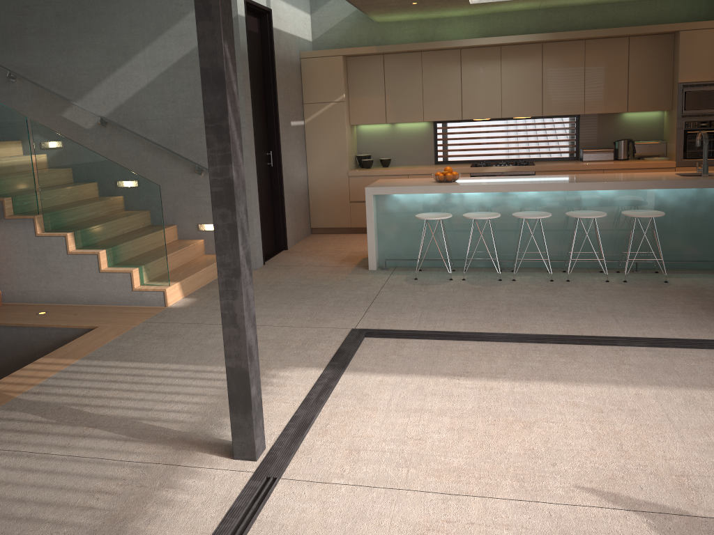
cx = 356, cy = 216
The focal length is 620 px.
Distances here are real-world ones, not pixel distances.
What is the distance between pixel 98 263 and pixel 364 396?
10.7ft

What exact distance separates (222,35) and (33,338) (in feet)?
13.0

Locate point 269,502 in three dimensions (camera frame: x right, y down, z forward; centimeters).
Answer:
(-38, 126, 270)

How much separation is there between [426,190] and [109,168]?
121 inches

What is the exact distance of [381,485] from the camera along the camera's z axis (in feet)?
9.14

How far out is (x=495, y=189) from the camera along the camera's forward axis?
6207 millimetres

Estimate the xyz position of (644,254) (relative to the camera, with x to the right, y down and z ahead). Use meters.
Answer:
(2.87, 0.39, 6.15)

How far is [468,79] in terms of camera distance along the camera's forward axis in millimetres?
8275

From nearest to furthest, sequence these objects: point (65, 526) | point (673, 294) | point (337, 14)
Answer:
1. point (65, 526)
2. point (673, 294)
3. point (337, 14)

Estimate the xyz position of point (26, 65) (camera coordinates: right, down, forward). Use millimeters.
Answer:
(-3841, -1755, 7169)

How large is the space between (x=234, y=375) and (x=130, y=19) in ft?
17.1

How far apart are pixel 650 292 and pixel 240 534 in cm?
424

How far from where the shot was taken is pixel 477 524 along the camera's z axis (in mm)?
2494

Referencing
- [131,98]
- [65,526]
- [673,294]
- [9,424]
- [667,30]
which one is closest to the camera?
[65,526]

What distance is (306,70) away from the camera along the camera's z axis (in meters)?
8.52

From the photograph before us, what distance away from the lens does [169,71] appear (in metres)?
6.78

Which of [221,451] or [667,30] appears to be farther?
[667,30]

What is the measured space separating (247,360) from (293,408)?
30.0 inches

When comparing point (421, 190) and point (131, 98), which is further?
point (131, 98)

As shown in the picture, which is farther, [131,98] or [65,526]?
[131,98]

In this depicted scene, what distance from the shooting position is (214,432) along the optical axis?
3305 mm

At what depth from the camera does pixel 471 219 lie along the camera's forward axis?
21.2 feet

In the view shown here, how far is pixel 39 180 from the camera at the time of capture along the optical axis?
19.1 ft
